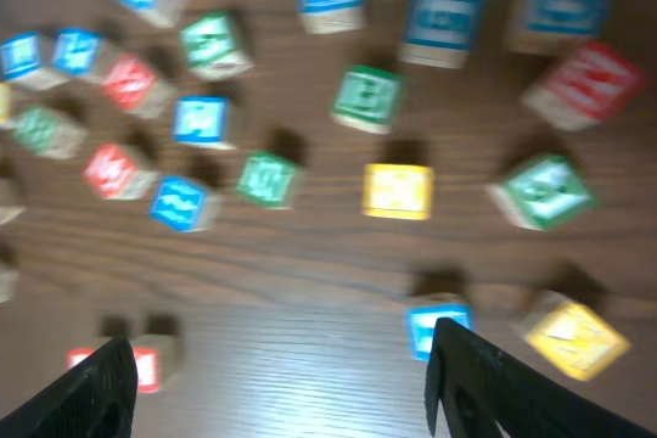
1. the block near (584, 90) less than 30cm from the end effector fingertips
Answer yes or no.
Yes
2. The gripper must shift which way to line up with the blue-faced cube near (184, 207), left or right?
left
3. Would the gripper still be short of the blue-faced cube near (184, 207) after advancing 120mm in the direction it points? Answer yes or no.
Yes
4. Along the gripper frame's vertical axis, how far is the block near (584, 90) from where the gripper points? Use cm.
The TCP, moving up or down in the end effector's frame to center on the block near (584, 90), needs to go 4.7cm up.
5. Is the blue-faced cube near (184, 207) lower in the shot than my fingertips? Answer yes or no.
No.
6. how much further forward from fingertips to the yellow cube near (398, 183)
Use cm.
Approx. 14.2cm.
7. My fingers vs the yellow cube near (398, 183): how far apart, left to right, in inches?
Roughly 2.8in right for the yellow cube near (398, 183).
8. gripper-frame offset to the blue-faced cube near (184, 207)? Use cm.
It's 5.9cm left, 3.2cm down and 17.0cm forward in the gripper's frame.
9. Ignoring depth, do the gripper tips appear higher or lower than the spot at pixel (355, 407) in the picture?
The gripper tips are higher in the picture.
